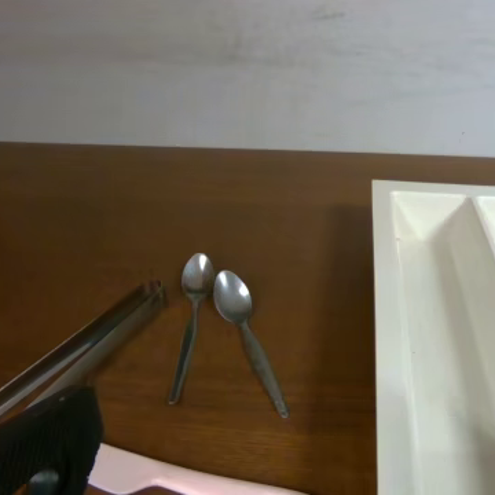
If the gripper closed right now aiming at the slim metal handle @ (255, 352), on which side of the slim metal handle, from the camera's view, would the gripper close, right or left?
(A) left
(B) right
(B)
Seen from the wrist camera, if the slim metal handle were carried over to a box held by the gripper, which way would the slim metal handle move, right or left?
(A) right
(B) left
(A)
